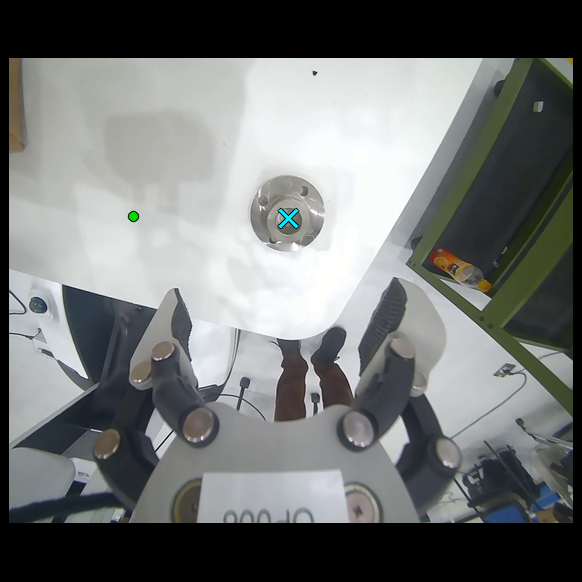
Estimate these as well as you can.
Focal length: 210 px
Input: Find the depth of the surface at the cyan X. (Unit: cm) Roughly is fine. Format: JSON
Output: {"answer_cm": 15}
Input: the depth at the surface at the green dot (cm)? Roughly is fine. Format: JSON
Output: {"answer_cm": 16}
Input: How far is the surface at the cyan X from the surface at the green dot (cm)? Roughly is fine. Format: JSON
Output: {"answer_cm": 12}
